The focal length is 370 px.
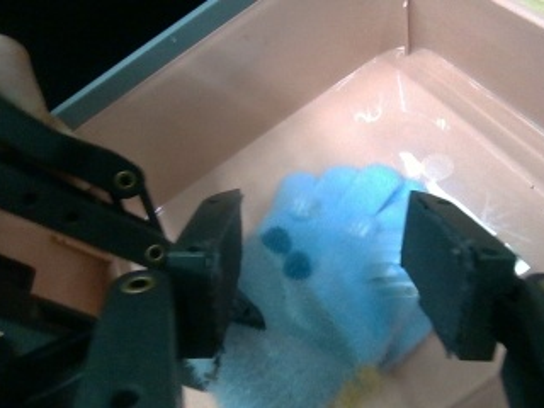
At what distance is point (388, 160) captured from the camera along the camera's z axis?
0.198m

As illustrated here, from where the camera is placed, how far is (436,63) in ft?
0.699

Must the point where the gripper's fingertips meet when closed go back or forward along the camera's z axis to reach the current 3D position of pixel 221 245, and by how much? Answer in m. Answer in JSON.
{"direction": "back", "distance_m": 0.035}

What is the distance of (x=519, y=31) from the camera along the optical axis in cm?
15.7

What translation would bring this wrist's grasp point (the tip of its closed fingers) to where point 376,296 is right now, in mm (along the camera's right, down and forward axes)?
(34, 35, 53)

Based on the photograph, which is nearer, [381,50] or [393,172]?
[393,172]

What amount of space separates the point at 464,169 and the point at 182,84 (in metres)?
0.148

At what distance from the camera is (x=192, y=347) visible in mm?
78

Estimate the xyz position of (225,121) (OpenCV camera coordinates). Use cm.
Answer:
(-2.7, -4.7, 21.3)

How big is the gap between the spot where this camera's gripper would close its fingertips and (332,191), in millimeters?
86

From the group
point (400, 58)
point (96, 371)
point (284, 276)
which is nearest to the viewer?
point (96, 371)

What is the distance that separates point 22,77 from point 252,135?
144mm

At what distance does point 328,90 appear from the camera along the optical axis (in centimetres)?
23.1

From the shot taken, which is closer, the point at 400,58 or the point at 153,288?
the point at 153,288

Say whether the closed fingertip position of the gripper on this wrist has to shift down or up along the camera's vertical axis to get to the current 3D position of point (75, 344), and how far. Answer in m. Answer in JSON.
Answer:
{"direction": "down", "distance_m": 0.019}

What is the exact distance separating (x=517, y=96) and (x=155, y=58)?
17.7 cm

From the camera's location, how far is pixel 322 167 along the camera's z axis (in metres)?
0.209

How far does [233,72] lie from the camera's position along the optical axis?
7.65 inches

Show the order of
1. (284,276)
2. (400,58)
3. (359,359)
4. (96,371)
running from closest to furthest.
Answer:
(96,371) → (359,359) → (284,276) → (400,58)

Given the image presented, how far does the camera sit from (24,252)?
7.30 inches

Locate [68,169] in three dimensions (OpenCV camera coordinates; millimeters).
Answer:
(-49, -8, 92)

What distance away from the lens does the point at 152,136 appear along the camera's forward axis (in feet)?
0.652

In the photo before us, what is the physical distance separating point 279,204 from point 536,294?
0.491 ft

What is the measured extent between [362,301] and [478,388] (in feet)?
0.183

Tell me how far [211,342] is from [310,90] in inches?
7.14

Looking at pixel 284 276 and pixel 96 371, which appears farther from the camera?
pixel 284 276

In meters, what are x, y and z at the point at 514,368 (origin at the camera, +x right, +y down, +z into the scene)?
(0.041, 0.028, 0.061)
